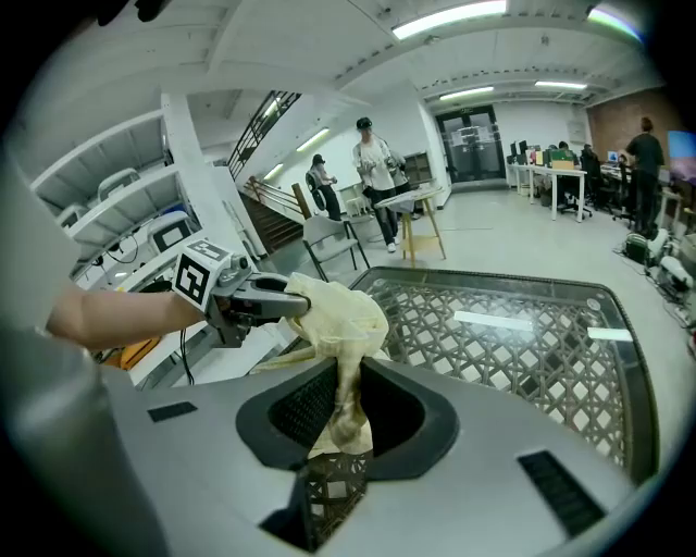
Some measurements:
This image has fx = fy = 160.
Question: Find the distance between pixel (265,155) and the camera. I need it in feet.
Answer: 13.2

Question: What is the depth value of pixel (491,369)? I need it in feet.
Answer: 0.6

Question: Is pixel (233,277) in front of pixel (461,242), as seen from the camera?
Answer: yep

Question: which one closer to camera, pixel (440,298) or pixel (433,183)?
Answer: pixel (440,298)

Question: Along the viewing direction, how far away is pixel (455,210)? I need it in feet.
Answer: 9.4

